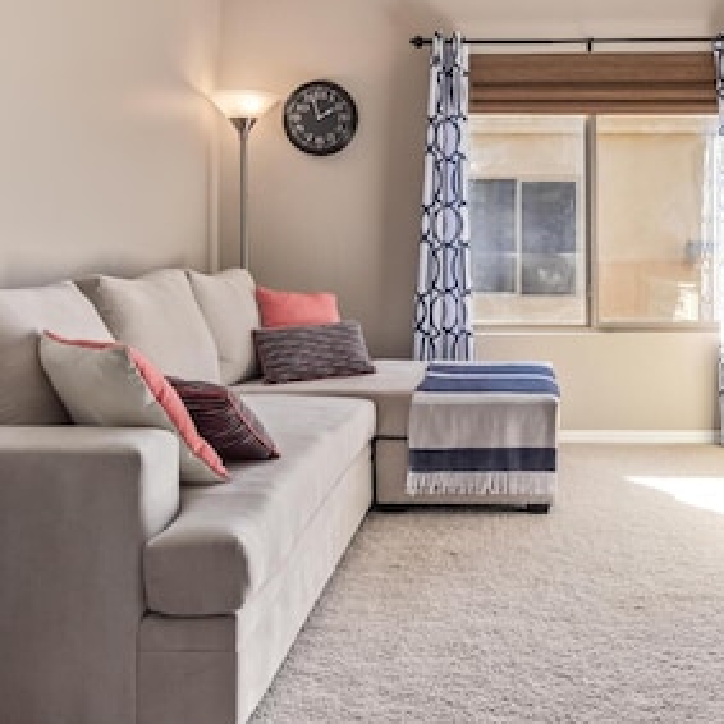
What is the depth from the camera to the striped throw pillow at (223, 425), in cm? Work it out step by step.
Edge pixels: (167, 377), (278, 458)
Physical size parallel to the image plane ≈ 37.5 cm
Apparent size = √((278 − 167)² + (458 − 377)²) = 137 px
Focal length ≈ 910 px
Distance from the camera = focal length × physical size ÷ apparent size = 910 × 37.5 ÷ 137 = 249.1 cm
